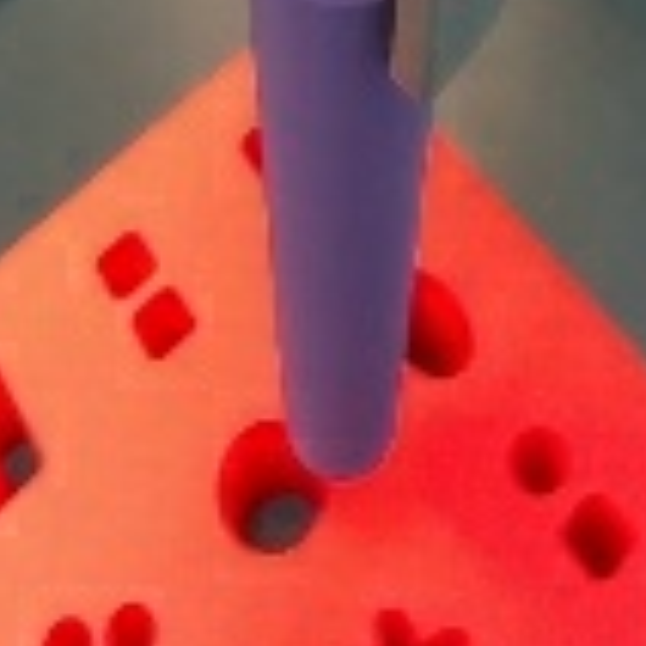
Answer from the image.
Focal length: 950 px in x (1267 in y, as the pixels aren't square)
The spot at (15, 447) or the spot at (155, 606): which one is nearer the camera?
the spot at (155, 606)
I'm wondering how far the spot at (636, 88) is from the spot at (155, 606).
27.4 centimeters
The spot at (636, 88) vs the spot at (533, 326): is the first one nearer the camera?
nope
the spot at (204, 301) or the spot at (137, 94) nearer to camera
the spot at (204, 301)
